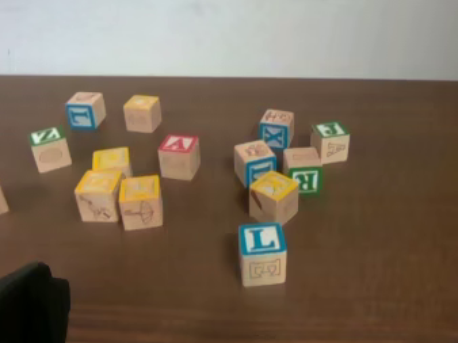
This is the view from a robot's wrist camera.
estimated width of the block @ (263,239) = 0.031 metres
